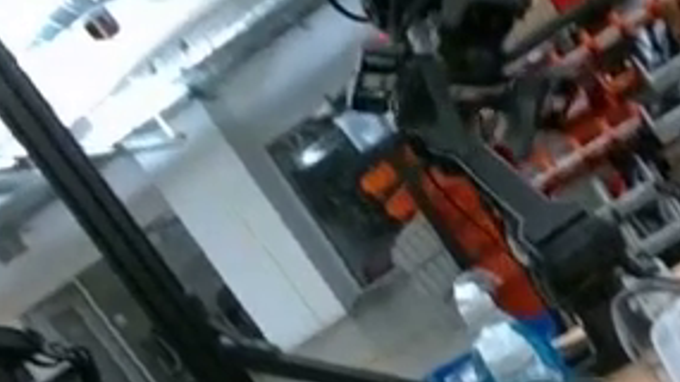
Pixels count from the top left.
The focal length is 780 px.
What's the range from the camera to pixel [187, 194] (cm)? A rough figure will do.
Roughly 551 cm from the viewpoint.
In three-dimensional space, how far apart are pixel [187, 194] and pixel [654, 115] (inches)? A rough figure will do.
Roughly 151 in.
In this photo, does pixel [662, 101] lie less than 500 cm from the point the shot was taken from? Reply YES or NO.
YES
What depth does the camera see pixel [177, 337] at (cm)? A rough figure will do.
Roughly 80 cm from the viewpoint.
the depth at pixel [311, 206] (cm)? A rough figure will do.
Its depth is about 536 cm.
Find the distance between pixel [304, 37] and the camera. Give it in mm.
Somewhere near 5250 mm.
